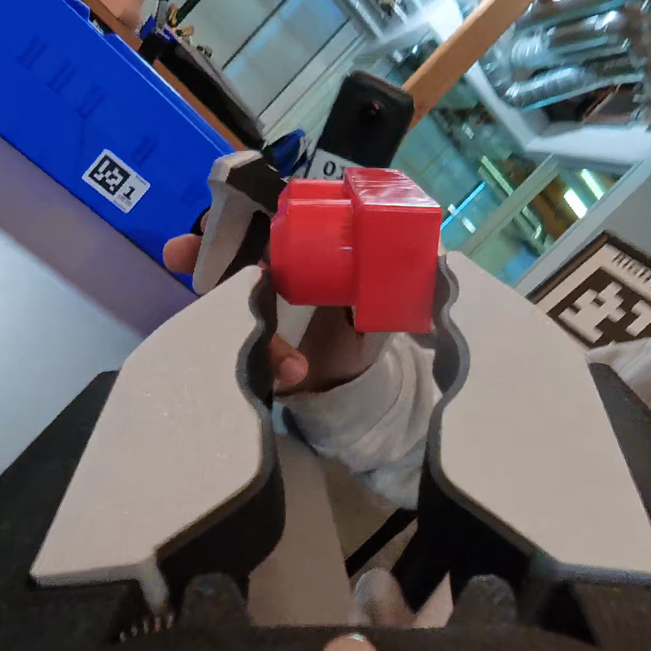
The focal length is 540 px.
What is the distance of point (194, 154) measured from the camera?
1.334 ft

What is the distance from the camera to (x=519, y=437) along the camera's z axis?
77mm

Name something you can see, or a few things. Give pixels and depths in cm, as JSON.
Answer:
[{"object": "framed marker board", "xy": [618, 302], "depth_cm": 90.5}, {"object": "blue bin", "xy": [66, 95], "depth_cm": 38.5}]

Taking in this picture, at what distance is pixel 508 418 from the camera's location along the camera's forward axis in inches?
3.18

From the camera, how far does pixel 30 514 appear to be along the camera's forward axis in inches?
2.84

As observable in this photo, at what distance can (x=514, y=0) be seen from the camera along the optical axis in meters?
2.714

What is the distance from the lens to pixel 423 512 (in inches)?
3.13

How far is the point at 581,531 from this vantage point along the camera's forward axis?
2.55 inches

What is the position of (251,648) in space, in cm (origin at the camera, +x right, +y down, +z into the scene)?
(-0.7, 3.1, 5.3)

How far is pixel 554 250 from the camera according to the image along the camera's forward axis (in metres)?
3.206

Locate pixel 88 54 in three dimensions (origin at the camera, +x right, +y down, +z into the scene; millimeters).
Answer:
(-160, -188, 373)
